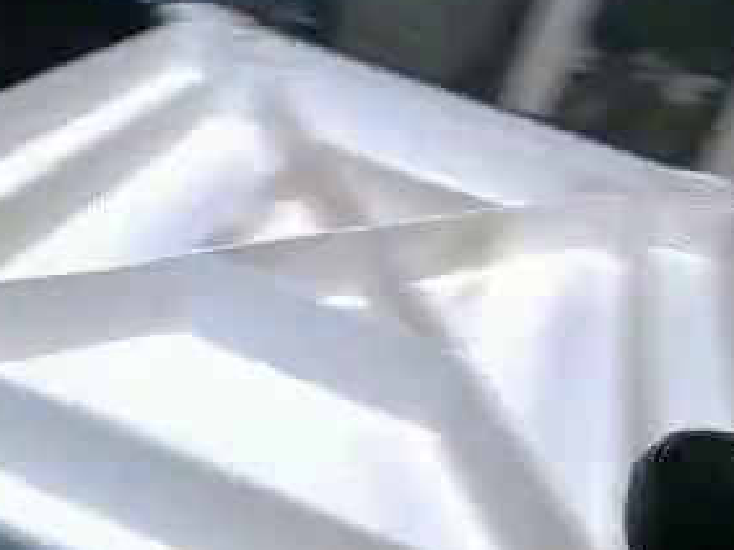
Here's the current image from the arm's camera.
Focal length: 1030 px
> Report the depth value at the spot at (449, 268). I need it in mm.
Approx. 485 millimeters
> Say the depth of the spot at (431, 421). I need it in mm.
Approx. 353 millimeters
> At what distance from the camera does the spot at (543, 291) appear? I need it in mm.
Approx. 491 millimeters
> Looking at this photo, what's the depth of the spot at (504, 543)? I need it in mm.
Approx. 306 millimeters
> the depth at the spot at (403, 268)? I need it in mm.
Approx. 463 millimeters
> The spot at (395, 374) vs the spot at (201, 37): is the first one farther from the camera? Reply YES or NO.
NO
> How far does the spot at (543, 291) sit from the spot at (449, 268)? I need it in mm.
Approx. 45 millimeters
